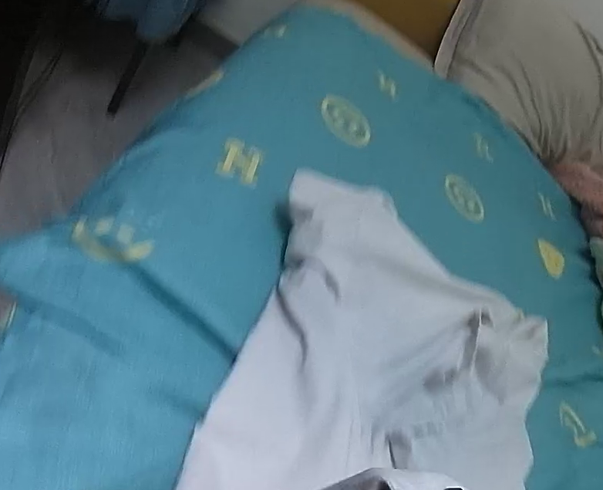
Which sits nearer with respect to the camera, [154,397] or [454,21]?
[154,397]

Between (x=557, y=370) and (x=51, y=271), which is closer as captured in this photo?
(x=51, y=271)

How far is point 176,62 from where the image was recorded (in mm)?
1299

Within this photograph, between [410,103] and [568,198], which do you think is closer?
[410,103]

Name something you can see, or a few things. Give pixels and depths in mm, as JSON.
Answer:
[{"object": "white garment", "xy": [378, 357], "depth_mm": 457}, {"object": "grey pillow", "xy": [547, 65], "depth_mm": 1028}, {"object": "teal bed sheet", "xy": [287, 133], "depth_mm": 626}]

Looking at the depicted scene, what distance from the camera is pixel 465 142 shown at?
90.6 centimetres

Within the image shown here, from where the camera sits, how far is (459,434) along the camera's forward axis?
0.446 meters

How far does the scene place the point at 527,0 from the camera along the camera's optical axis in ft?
3.347

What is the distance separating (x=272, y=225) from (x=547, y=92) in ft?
2.536

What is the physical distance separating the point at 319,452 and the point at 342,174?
0.346 m

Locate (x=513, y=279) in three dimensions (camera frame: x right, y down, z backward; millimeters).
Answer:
(281, 42, -728)

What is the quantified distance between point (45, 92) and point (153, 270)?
2.667 ft

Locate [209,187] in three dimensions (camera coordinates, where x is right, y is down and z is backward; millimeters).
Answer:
(-84, -53, -514)

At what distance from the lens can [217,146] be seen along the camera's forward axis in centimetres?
55.7

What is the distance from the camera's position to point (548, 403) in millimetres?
623

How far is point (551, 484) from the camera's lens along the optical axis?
1.716 feet

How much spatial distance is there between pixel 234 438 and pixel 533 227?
2.267ft

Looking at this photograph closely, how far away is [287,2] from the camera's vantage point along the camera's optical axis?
1.290m
